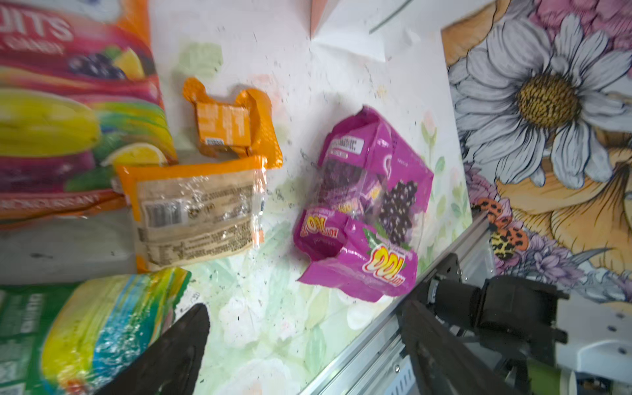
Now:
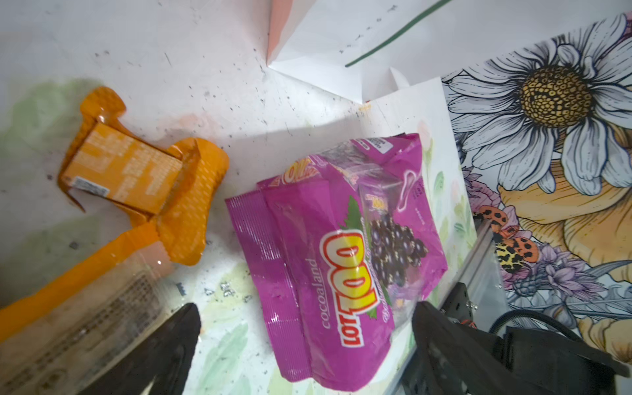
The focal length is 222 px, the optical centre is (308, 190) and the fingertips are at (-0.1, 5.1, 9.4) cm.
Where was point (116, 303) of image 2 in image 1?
[238, 190]
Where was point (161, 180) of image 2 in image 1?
[242, 125]
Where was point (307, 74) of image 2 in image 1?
[341, 42]
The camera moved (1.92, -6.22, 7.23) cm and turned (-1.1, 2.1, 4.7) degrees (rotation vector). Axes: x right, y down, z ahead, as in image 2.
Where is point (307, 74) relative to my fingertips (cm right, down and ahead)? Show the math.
Same point in image 1: (341, 42)
Lens distortion: small, but non-square pixels can throw off triangulation
Estimated depth ≈ 20.1 cm
Right of the camera ≈ -0.1 cm
Down from the camera ≈ -9.8 cm
From the fingertips = (right, down, depth) - fingertips = (-0.1, -9.8, 20.1) - (-0.1, 5.1, 9.4) = (0.0, -14.9, 10.7) cm
Between the fingers? no
